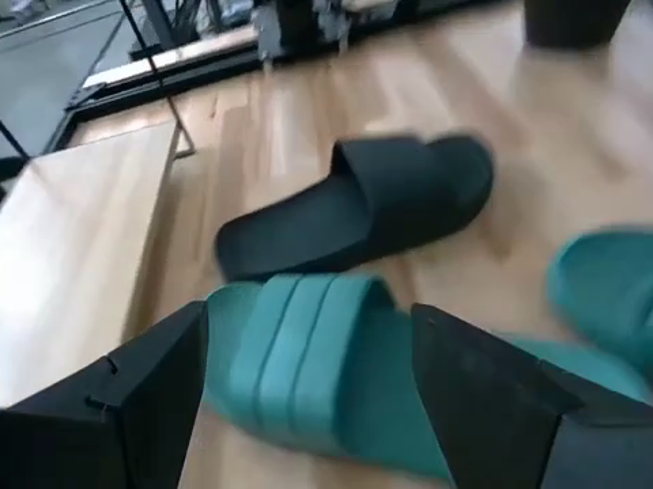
Operator: My fingers vs the black slide at (402, 194): how far apart, left to right?
Robot: 7.9 centimeters right
Operator: Is the closest approach of the TCP's axis to the teal slide at (310, 385) within 4.2 centimeters? Write 1 for yes and 0 for no.
Robot: 0
Operator: After going 30 centimeters forward, am I still short of the black slide at (402, 194)? Write 1 for yes and 0 for no.
Robot: 0
